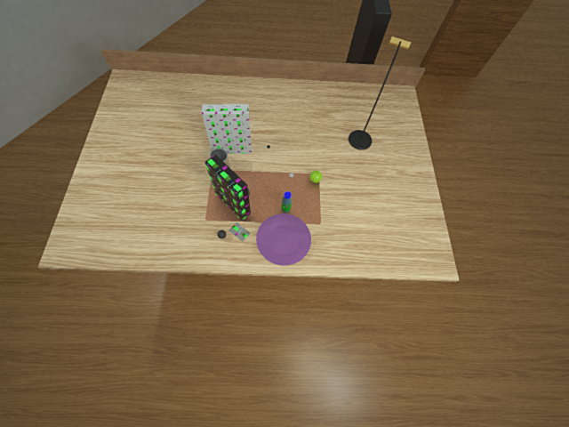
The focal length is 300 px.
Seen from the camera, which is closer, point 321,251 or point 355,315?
point 321,251

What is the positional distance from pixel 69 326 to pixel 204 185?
4.902 ft

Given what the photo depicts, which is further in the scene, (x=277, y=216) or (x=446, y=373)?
(x=446, y=373)

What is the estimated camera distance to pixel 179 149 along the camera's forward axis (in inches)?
59.60

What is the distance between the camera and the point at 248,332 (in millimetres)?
2032

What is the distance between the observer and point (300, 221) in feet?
4.460

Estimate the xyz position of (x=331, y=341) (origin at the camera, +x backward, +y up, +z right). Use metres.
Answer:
(-2.034, -0.875, 0.320)

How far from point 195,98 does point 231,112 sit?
531 millimetres

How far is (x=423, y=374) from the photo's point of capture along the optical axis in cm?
197.4

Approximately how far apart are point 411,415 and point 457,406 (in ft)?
1.033

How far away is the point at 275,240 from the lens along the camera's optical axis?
4.349 ft

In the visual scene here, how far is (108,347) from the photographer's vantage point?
195.1 centimetres

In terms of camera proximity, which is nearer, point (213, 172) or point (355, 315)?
point (213, 172)

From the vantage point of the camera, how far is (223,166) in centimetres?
117.0

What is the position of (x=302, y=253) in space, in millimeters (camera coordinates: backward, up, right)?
(-1296, -177, 80)

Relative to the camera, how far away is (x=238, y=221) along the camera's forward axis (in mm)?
1360

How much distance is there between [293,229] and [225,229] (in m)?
0.310
